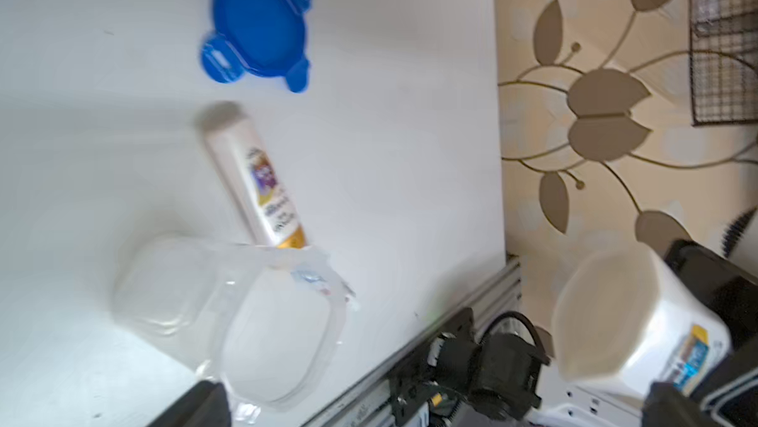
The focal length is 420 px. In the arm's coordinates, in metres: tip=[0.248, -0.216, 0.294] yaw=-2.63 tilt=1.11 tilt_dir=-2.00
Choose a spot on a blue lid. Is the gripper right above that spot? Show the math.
Blue lid: pixel (258, 45)
Going straight down, the gripper lands at: (23, 284)
Error right in the image ~ 0.131 m
Error up in the image ~ 0.166 m
Image right, in the arm's axes = (cos(yaw), sin(yaw)) = (cos(-2.63), sin(-2.63)) = (-0.872, -0.490)
Image up, in the arm's axes = (-sin(yaw), cos(yaw)) = (0.490, -0.872)
Move = error right * image right + error up * image up = 0.131 * (-0.872, -0.490) + 0.166 * (0.490, -0.872) = (-0.033, -0.209) m
Target = tip + move = (0.248, -0.216) + (-0.033, -0.209) = (0.215, -0.425) m
Length of the move = sqrt((-0.033)**2 + (-0.209)**2) = 0.212 m
Lined up (within 0.02 m)? 0.212 >= 0.02, so no
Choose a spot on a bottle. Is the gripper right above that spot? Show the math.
Bottle: pixel (232, 142)
Going straight down, the gripper lands at: (23, 284)
Error right in the image ~ 0.108 m
Error up in the image ~ 0.086 m
Image right, in the arm's axes = (cos(yaw), sin(yaw)) = (cos(-2.63), sin(-2.63)) = (-0.872, -0.490)
Image up, in the arm's axes = (-sin(yaw), cos(yaw)) = (0.490, -0.872)
Move = error right * image right + error up * image up = 0.108 * (-0.872, -0.490) + 0.086 * (0.490, -0.872) = (-0.052, -0.128) m
Target = tip + move = (0.248, -0.216) + (-0.052, -0.128) = (0.196, -0.344) m
Length of the move = sqrt((-0.052)**2 + (-0.128)**2) = 0.138 m
Lined up (within 0.02 m)? 0.138 >= 0.02, so no
